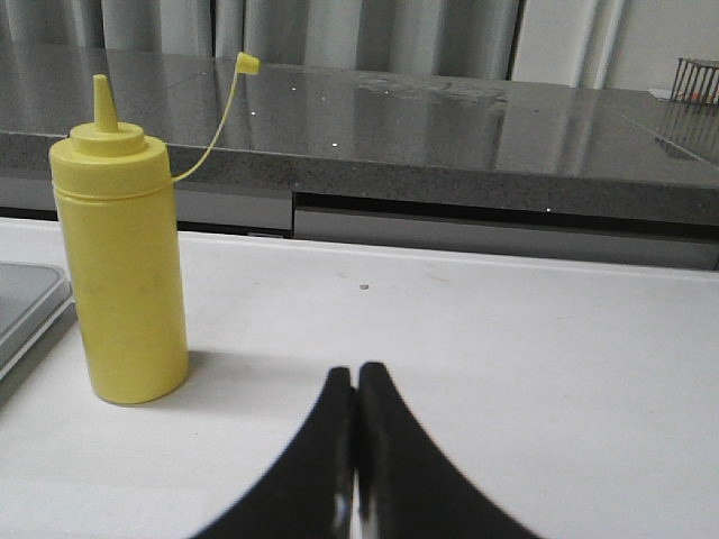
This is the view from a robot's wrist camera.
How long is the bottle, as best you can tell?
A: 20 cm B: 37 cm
A
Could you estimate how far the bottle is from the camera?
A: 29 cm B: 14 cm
A
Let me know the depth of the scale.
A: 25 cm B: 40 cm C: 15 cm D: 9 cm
B
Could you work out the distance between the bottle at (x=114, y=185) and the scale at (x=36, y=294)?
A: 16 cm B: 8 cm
A
